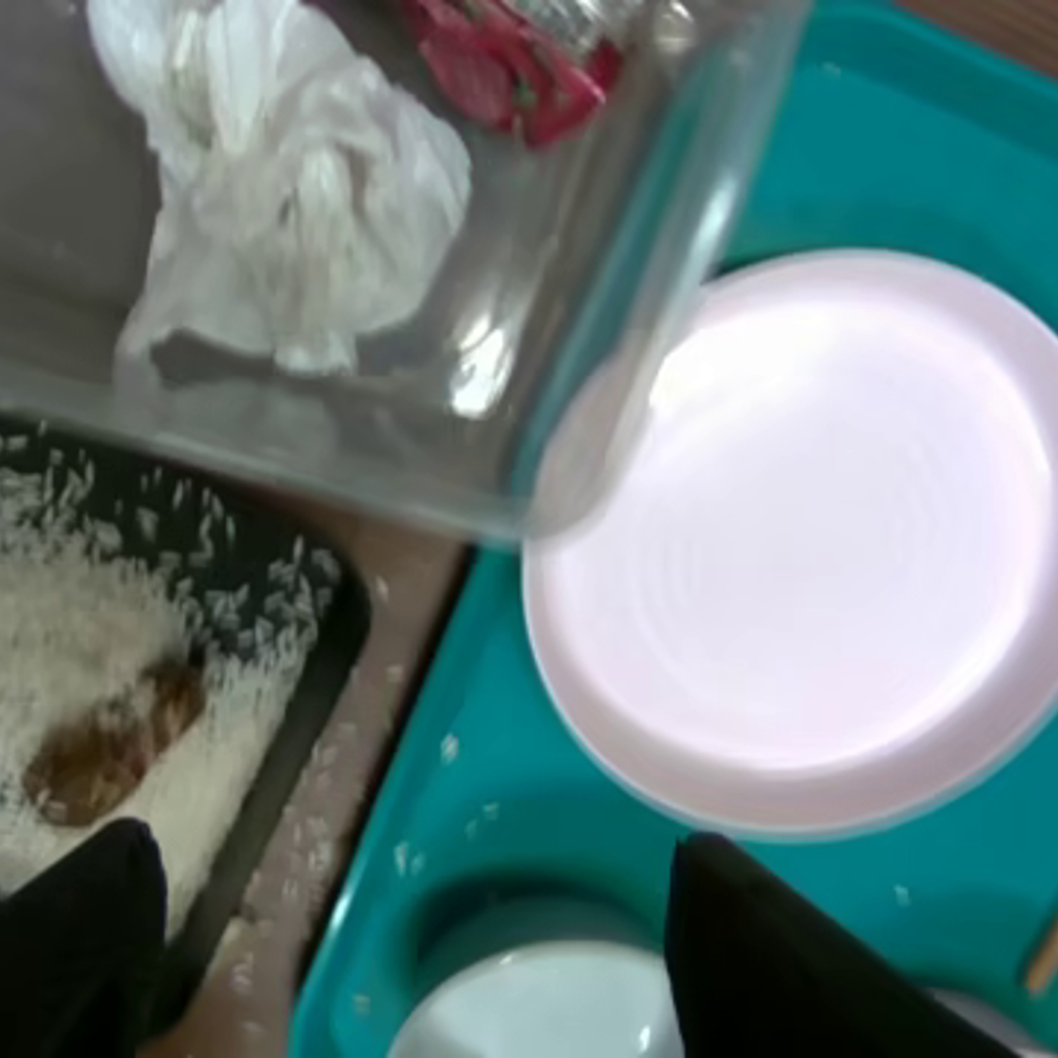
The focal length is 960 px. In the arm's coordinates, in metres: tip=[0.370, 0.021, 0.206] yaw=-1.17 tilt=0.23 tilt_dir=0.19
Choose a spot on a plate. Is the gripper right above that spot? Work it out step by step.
Plate: pixel (818, 603)
Where the gripper would land: (384, 486)
Offset right in the picture ≈ 0.142 m
Offset up in the picture ≈ -0.039 m
Picture right, in the arm's axes = (cos(yaw), sin(yaw)) = (cos(-1.17), sin(-1.17)) = (0.390, -0.921)
Picture up, in the arm's axes = (-sin(yaw), cos(yaw)) = (0.921, 0.390)
Move = offset right × picture right + offset up × picture up = 0.142 × (0.390, -0.921) + (-0.039) × (0.921, 0.390) = (0.019, -0.146) m
New position = tip + move = (0.370, 0.021) + (0.019, -0.146) = (0.389, -0.125) m
Length of the move = √(0.019² + (-0.146)²) = 0.147 m
Lined up (within 0.02 m)? 0.147 ≥ 0.02, so no
